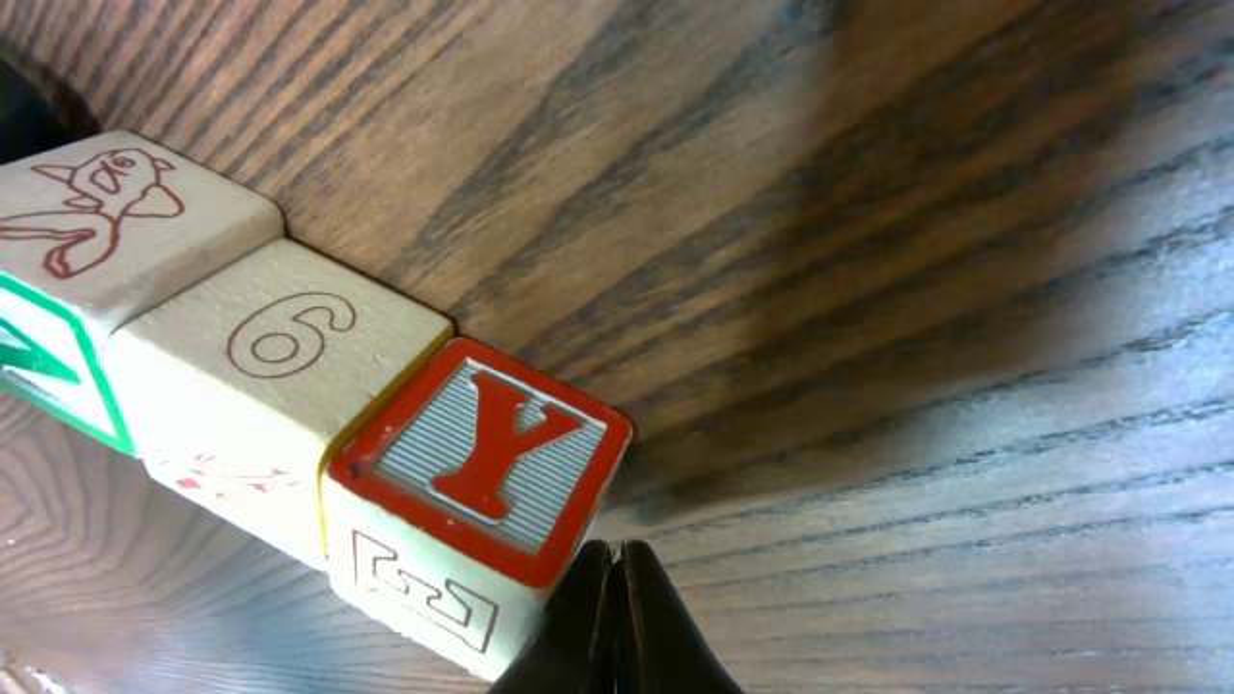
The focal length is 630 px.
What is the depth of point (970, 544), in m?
0.08
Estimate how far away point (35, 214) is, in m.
0.08
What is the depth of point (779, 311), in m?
0.07
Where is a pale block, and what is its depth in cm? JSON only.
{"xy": [259, 365], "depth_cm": 7.8}
